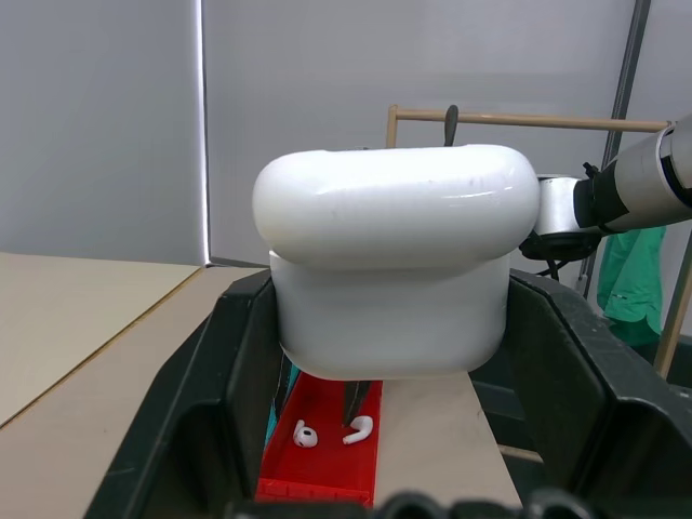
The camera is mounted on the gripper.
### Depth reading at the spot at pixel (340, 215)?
7.2 cm

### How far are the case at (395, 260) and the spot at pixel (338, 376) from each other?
3.2 cm

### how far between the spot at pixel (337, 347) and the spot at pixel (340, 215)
3.2 cm

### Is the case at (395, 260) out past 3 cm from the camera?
Yes

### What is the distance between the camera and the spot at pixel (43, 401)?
33.4 cm

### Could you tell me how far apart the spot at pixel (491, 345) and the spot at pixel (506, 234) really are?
2.8 cm

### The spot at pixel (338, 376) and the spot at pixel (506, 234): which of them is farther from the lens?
The spot at pixel (338, 376)

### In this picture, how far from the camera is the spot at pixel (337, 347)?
9.0 cm

